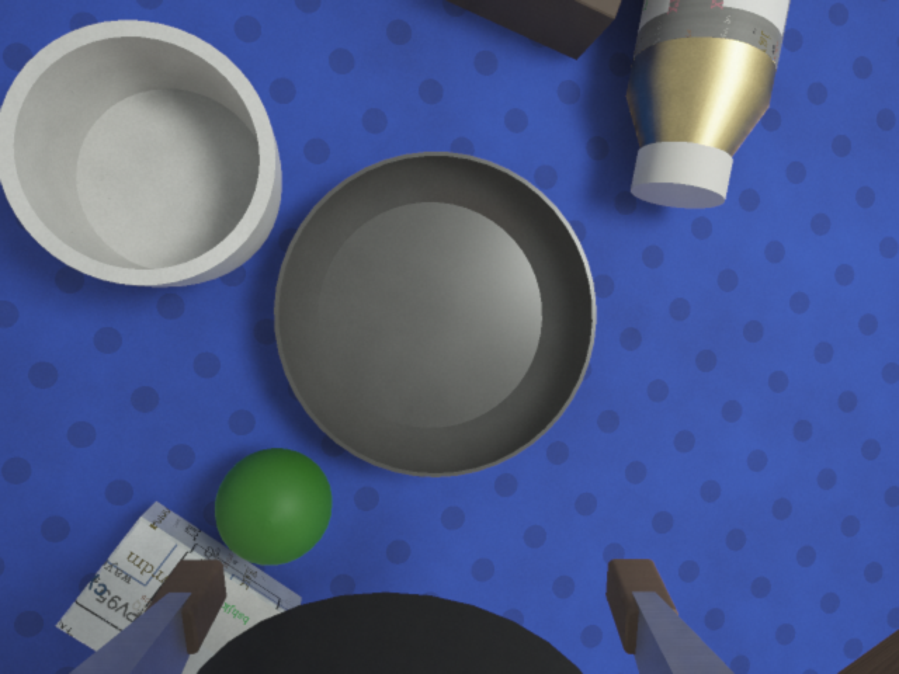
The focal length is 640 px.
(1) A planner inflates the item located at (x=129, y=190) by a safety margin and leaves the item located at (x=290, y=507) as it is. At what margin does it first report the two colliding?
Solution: 2.1 inches.
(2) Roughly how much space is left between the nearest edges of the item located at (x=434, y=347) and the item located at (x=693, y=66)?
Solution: 1.0 inches.
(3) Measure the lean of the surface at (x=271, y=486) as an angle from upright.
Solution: 55°.
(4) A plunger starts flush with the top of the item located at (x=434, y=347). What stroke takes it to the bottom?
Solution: 0.8 inches.
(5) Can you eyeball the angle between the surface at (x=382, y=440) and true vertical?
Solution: 38°.
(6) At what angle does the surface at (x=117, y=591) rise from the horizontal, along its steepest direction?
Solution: 0°.
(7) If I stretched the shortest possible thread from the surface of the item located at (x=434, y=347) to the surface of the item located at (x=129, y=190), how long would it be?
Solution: 0.3 inches.
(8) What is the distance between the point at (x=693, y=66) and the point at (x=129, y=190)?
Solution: 6.9 inches.
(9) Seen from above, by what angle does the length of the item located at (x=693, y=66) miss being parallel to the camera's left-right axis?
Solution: 79°.
